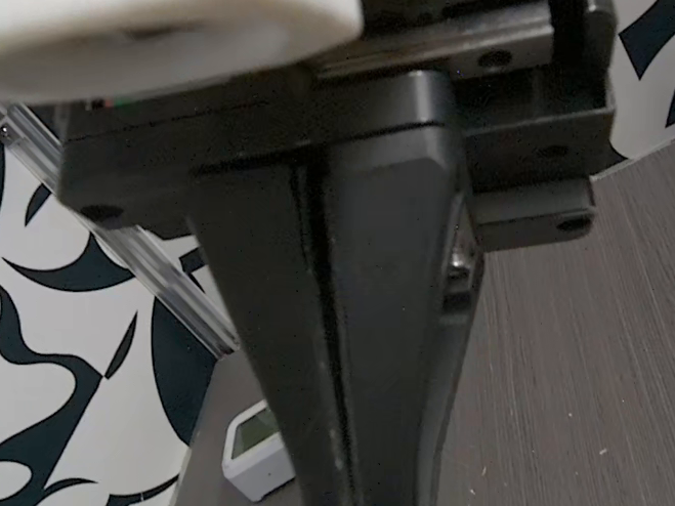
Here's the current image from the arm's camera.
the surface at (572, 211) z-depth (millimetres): 146
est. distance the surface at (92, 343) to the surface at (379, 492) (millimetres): 792
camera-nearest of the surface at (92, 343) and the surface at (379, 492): surface at (379, 492)
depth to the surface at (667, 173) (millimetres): 653
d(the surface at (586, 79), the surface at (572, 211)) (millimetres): 33
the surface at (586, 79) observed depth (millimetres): 122
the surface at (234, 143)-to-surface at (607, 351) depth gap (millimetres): 447
